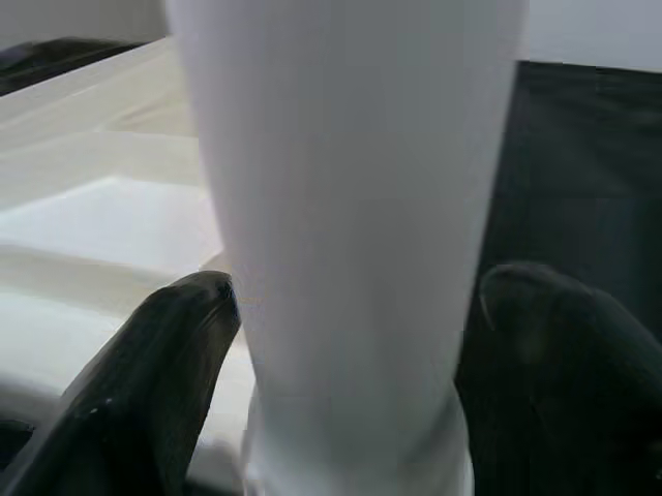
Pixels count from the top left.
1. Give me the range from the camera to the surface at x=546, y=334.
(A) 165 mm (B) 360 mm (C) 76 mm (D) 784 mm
C
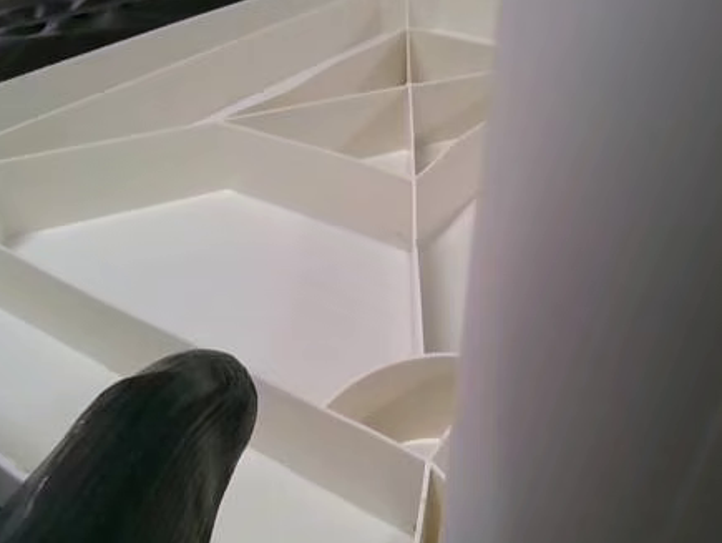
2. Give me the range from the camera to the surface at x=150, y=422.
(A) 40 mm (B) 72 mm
B
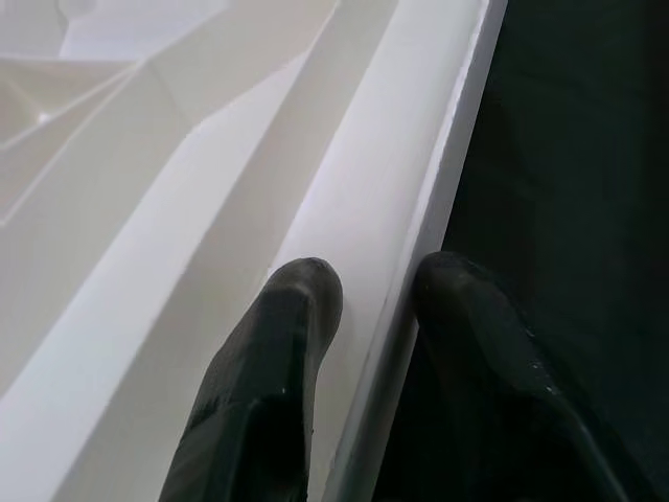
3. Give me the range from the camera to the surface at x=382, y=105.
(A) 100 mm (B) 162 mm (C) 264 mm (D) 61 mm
B
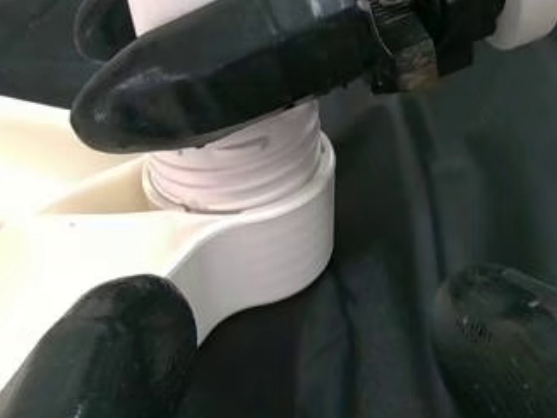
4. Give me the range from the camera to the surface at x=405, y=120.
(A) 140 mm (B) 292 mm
B
